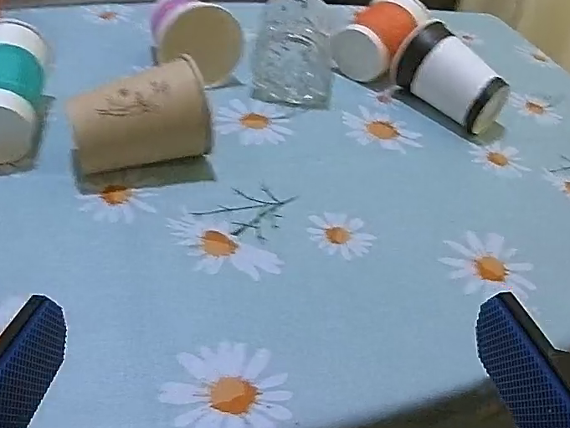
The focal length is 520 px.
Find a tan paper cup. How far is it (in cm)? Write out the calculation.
Pixel: (153, 116)
Opposite edges: (72, 131), (207, 102)
Span in the image = √((207 - 72)² + (131 - 102)²) = 138 px
True span ≈ 8.8 cm
Distance from the camera = focal length × true span / span in the image = 520 × 8.8 / 138 = 33.2 cm
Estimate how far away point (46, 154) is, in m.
0.347
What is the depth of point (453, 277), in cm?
30.3
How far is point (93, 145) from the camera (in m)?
0.310
